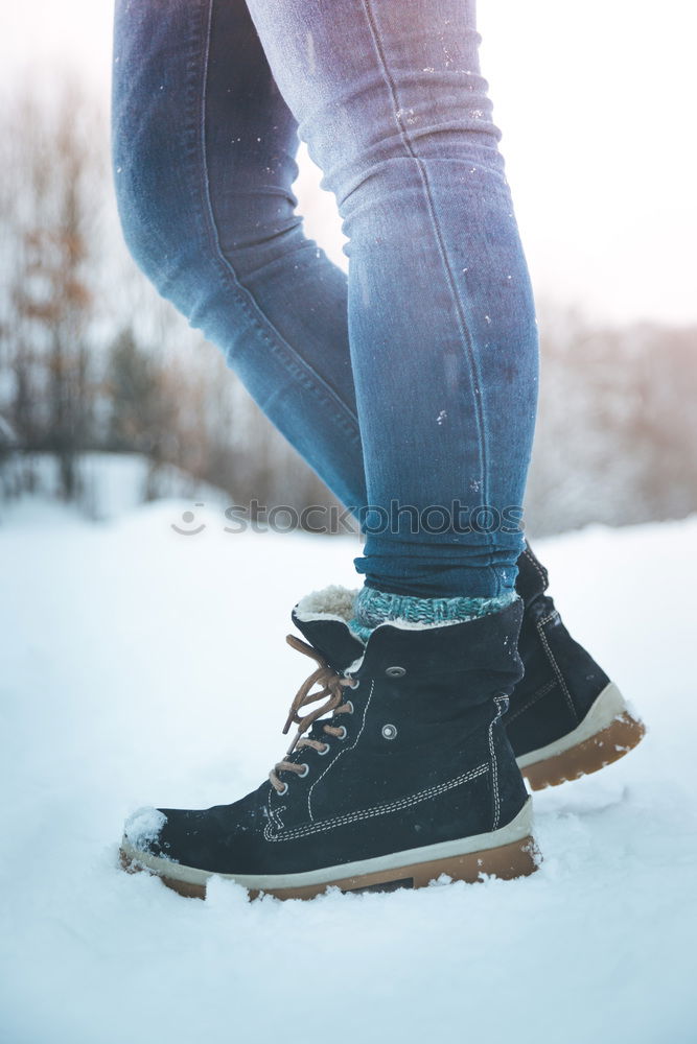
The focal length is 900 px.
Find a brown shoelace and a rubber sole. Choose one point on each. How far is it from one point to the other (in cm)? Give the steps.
Brown shoelace: at (306, 720), depth ≈ 65.6 cm
Rubber sole: at (368, 874), depth ≈ 60.6 cm
Gap in the image plane ≈ 10.2 cm
Depth gap = 65.6 − 60.6 = 5.0 cm
Distance = √(gap in the image plane² + depth gap²) = √(10.2² + 5.0²) = 11.4 cm
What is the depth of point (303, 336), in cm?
74.3
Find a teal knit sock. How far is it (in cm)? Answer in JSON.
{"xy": [418, 610], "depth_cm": 59.2}
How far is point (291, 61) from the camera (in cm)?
59.3
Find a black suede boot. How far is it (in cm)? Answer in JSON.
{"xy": [369, 773], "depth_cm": 61.9}
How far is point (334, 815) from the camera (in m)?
0.62
